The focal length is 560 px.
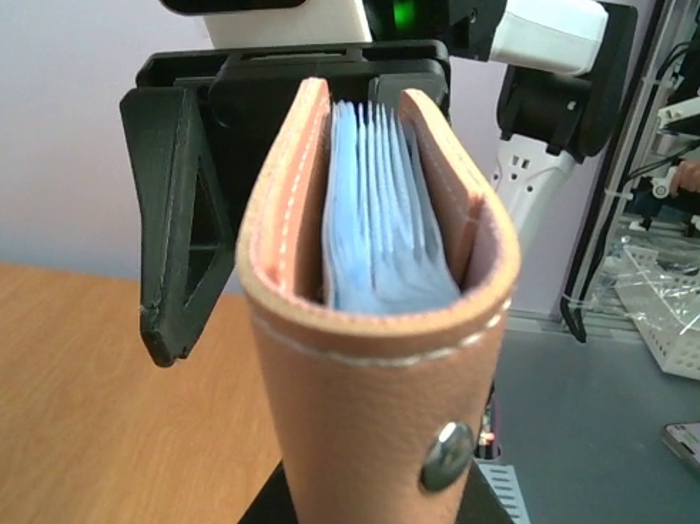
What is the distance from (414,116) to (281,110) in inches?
3.83

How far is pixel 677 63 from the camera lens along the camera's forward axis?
66.9cm

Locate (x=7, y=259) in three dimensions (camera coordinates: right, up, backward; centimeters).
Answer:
(-51.2, 0.3, -85.1)

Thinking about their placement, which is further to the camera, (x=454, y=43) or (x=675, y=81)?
(x=675, y=81)

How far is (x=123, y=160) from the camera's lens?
2.550 feet

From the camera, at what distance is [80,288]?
787 mm

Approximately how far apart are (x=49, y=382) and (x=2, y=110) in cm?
38.6

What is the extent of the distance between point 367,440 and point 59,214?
0.883 m

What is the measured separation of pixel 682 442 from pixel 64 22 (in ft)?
2.950

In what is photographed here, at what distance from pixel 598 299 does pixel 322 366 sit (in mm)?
934

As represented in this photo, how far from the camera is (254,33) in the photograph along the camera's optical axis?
7.03 inches

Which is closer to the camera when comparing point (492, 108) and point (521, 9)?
point (521, 9)

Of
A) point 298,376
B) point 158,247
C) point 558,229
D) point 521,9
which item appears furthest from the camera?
point 558,229

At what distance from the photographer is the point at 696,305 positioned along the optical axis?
809mm

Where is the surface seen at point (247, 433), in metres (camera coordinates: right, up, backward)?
(-0.106, -0.178, -0.583)

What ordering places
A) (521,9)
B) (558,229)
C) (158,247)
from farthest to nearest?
(558,229) → (521,9) → (158,247)

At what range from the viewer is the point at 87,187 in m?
0.795

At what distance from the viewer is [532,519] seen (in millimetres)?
525

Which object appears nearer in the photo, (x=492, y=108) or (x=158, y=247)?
(x=158, y=247)

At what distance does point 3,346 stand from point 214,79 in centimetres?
61.3

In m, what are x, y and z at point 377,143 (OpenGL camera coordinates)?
(0.004, 0.016, -0.076)

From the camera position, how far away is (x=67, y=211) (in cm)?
81.3

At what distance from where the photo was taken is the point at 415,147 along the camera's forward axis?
76 mm
